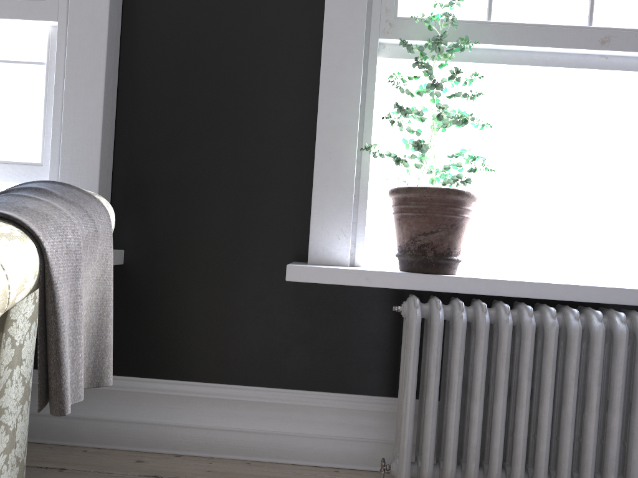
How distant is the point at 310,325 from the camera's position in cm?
252

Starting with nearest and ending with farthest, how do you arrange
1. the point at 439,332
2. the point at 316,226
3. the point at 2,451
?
the point at 2,451
the point at 439,332
the point at 316,226

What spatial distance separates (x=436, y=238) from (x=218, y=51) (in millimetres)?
1302

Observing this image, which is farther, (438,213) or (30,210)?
(438,213)

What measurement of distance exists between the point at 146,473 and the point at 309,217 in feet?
4.23

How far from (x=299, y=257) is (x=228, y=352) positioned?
548mm

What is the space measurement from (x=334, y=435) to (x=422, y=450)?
0.49 meters

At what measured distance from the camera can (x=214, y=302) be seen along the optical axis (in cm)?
253

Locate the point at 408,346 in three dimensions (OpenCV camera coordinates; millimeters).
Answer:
(345, 372, 2133)

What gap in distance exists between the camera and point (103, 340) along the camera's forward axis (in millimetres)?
1538

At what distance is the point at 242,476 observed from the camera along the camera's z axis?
2330 mm

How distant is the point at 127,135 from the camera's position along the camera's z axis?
2537 mm

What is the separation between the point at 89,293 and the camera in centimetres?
147

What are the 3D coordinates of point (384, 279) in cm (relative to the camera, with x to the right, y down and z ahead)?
(26, 12, 221)

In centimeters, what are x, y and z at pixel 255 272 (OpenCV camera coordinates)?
(-29, 10, 252)

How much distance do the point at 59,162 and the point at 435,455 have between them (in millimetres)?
2123

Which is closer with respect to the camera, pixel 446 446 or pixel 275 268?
pixel 446 446

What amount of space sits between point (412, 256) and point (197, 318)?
1.03 m

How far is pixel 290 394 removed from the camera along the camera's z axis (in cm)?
252

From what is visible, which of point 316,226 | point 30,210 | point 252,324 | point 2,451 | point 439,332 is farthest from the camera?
point 252,324

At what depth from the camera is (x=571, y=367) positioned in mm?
2098

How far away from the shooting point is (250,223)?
99.3 inches

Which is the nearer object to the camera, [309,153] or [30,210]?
[30,210]
